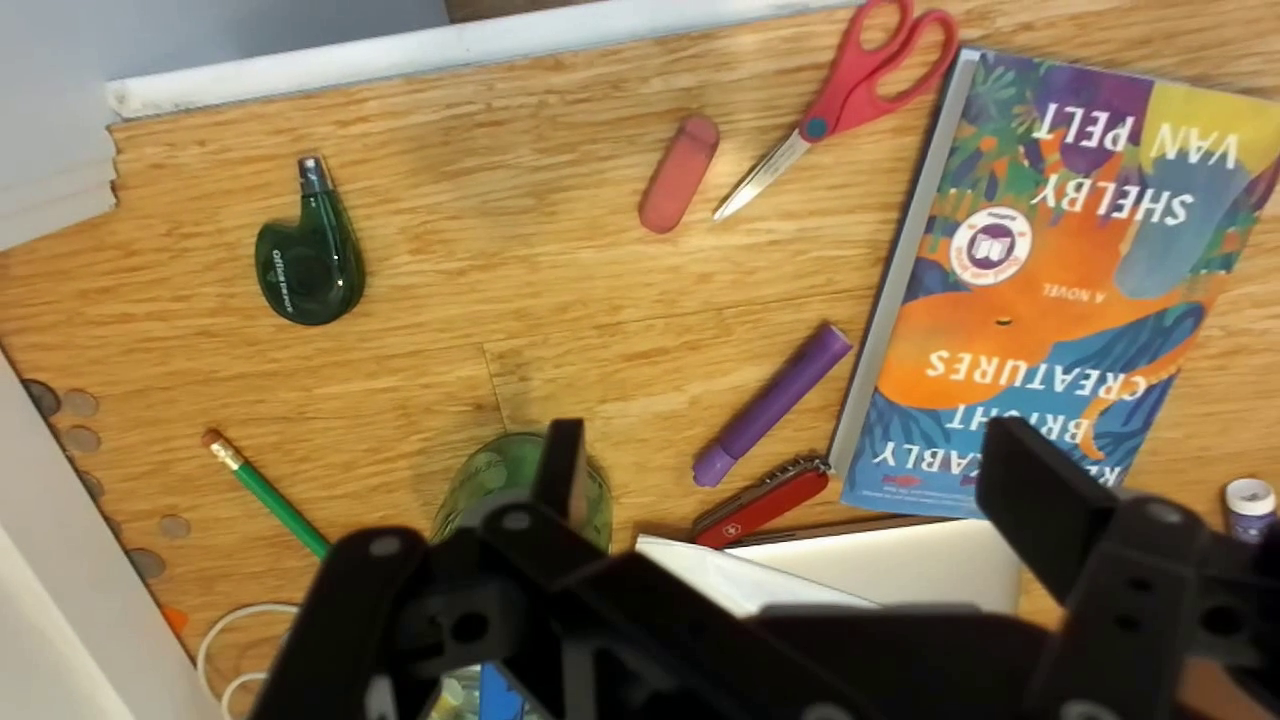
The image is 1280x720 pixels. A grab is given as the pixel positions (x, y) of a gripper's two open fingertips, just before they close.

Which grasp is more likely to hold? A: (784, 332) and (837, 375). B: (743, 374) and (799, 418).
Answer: B

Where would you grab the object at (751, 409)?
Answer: [[738, 386], [789, 422]]

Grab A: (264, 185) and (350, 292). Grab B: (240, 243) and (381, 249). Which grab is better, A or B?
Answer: B

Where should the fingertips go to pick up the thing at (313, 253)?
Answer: [[241, 245], [376, 239]]

